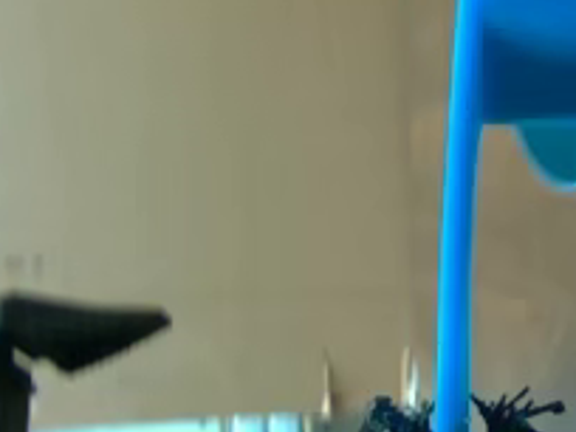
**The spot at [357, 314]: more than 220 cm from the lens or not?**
No

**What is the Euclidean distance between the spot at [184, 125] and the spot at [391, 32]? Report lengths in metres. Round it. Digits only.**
0.28

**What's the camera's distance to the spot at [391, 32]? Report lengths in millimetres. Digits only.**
1144

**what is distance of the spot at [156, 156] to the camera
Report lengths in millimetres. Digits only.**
1103

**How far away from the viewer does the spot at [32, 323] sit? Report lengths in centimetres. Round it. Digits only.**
50

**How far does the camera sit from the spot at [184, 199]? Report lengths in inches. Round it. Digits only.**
44

